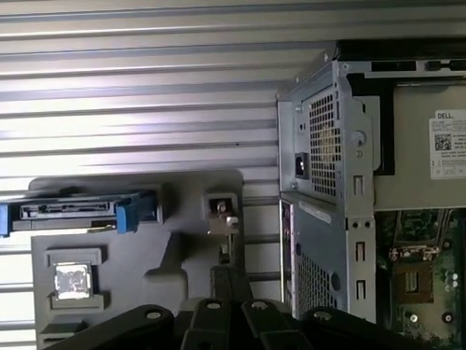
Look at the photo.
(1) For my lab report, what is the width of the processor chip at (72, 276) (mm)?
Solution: About 36 mm.
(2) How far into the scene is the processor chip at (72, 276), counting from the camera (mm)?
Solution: Around 360 mm.
